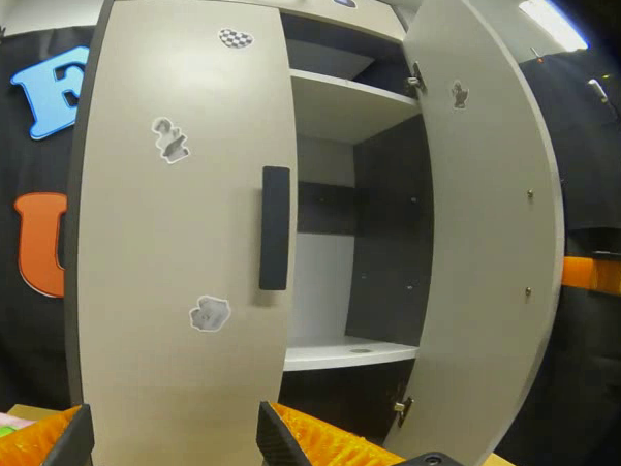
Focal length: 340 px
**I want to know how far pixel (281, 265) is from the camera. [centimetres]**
35.3 cm.

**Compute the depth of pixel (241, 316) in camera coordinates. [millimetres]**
364 mm.

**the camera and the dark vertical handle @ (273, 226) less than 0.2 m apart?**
No.

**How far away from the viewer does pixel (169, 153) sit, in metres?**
0.343 m.

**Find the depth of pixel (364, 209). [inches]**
26.9 in.

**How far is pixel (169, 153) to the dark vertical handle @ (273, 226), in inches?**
6.0 in.

